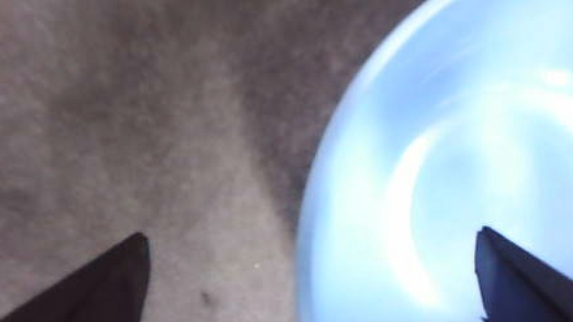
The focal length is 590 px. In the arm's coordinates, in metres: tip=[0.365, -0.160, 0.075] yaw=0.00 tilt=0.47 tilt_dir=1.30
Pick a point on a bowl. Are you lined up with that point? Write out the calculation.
Bowl: at (539, 184)
Spot straight below the gripper: (319, 247)
Offset right in the image: about 0.070 m
Offset up in the image: about 0.011 m
Image right, in the arm's axes = (cos(yaw), sin(yaw)) = (cos(0.00), sin(0.00)) = (1.000, 0.000)
Image up, in the arm's axes = (-sin(yaw), cos(yaw)) = (0.000, 1.000)
Move = offset right * image right + offset up * image up = 0.070 * (1.000, 0.000) + 0.011 * (0.000, 1.000) = (0.070, 0.011) m
Goal = tip + move = (0.365, -0.160) + (0.070, 0.011) = (0.435, -0.149) m
Length of the move = sqrt(0.070^2 + 0.011^2) = 0.071 m
Lined up (within 0.02 m)? 0.071 >= 0.02, so no
